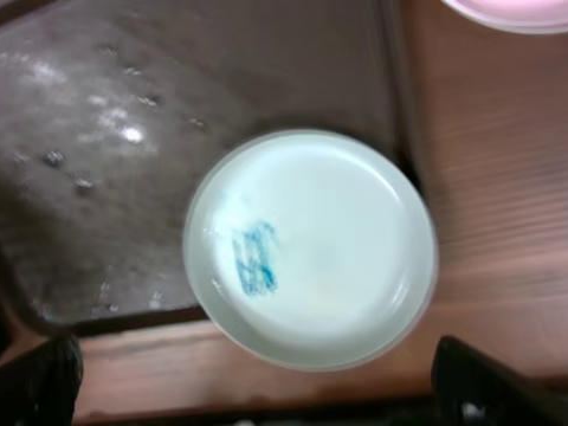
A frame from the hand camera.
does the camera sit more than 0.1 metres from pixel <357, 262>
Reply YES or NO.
YES
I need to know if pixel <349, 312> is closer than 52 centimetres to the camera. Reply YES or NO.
YES
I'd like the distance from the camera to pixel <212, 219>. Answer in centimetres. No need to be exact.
31 centimetres
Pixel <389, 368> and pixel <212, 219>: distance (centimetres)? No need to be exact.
20 centimetres
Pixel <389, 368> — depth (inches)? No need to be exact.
14 inches
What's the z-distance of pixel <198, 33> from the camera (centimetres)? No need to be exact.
28 centimetres
